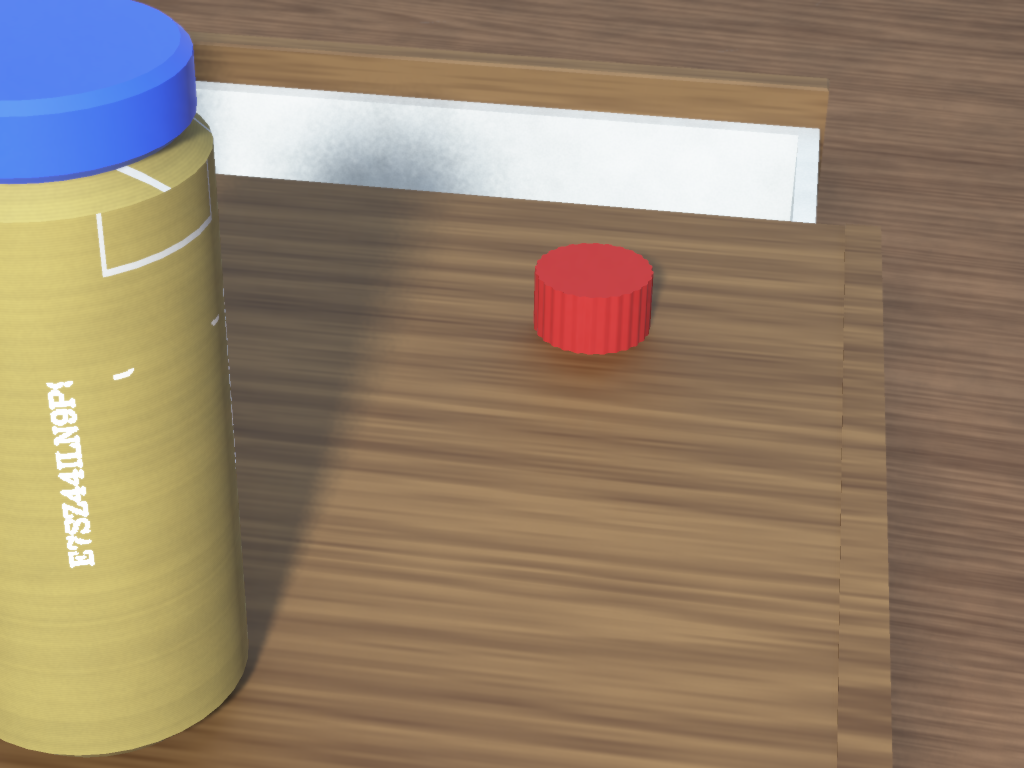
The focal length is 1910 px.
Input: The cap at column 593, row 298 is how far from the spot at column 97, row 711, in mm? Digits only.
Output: 200
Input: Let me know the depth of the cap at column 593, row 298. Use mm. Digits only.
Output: 521
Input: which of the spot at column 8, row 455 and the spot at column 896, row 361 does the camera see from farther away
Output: spot at column 896, row 361
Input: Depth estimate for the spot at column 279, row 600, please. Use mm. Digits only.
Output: 433
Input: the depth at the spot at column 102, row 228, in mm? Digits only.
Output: 324
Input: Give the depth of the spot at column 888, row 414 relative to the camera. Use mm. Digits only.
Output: 1318
